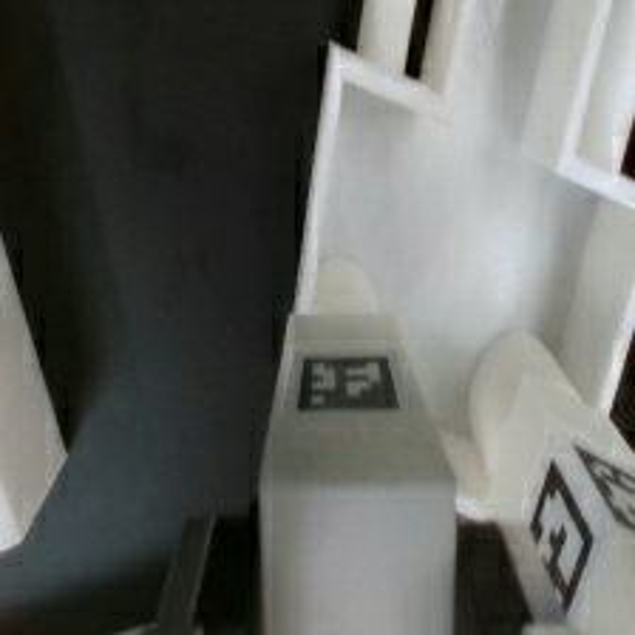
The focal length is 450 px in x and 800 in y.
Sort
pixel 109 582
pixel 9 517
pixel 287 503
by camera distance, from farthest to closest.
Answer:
pixel 109 582 → pixel 9 517 → pixel 287 503

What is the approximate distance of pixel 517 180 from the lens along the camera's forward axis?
0.508ft

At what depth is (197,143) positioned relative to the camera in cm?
15.2

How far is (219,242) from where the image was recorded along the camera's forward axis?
159 mm

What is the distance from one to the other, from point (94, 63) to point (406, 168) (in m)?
0.10

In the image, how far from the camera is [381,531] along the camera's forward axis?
0.219 feet

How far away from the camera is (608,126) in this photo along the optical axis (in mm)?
144

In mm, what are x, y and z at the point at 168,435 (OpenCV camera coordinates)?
(-59, 27, 173)

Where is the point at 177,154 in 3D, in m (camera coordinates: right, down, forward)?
(-0.049, -0.030, 0.152)

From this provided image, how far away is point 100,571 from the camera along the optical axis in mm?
184

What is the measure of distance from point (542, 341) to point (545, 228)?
2.4 centimetres

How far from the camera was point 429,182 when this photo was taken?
0.508 ft

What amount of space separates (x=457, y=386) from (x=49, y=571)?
17.0cm

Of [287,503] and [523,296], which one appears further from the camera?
[523,296]

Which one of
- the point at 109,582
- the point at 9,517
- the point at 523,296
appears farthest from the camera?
the point at 109,582

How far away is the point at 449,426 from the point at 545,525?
5.6 centimetres

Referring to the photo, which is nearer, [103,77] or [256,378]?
[103,77]

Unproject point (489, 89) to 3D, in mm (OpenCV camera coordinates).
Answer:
(55, -42, 149)

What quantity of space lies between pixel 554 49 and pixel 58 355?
181 mm

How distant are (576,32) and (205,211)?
124 millimetres

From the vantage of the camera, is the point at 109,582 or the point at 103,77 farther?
the point at 109,582

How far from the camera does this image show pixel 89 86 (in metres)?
0.15

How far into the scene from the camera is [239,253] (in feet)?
0.52
